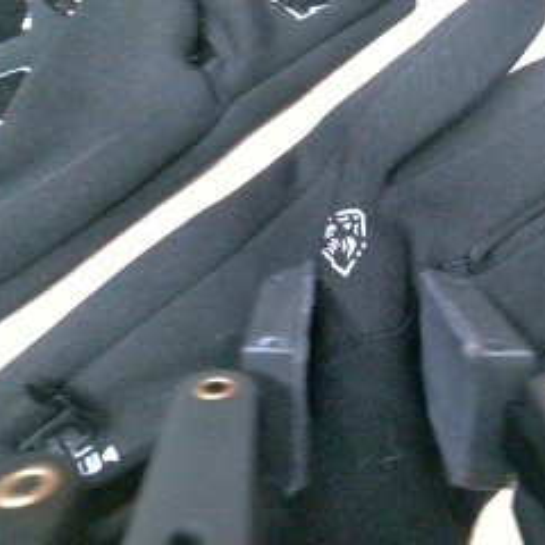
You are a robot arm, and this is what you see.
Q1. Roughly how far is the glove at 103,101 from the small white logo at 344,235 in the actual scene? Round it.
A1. 2 inches

